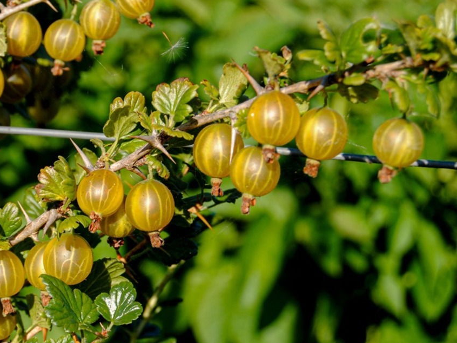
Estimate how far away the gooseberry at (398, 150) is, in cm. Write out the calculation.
Edge pixels: (388, 119), (388, 182)
Physical span ≈ 2.1 cm
Span in pixels = 182 − 119 = 63 px
Focal length ≈ 1890 px
Distance = focal length × physical span / span in pixels = 1890 × 2.1 / 63 = 63.0 cm
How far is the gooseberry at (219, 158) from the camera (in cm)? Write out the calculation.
Edge pixels: (238, 134), (211, 194)
Physical span ≈ 2.3 cm
Span in pixels = √((238 − 211)² + (194 − 134)²) = 66 px
Distance = focal length × physical span / span in pixels = 1890 × 2.3 / 66 = 65.9 cm
